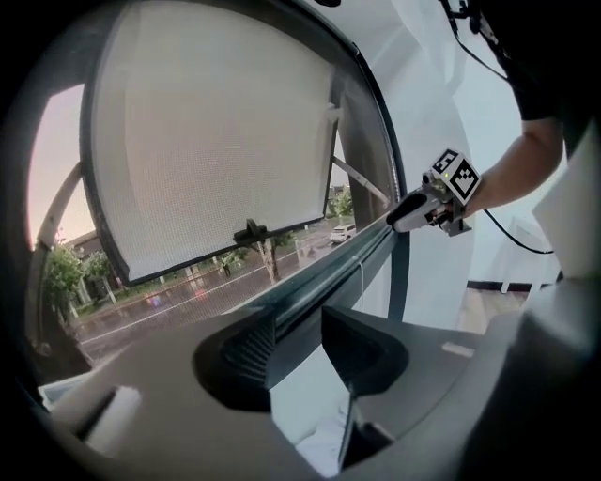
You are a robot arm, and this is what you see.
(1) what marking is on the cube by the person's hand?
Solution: It has black and white square fiducial-style markers on its faces.
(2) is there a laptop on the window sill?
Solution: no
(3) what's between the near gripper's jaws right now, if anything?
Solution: nothing, jaws look open
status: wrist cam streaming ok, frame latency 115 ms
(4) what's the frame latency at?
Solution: 115 ms
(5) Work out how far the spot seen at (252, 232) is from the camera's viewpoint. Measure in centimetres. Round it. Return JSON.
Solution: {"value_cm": 46}
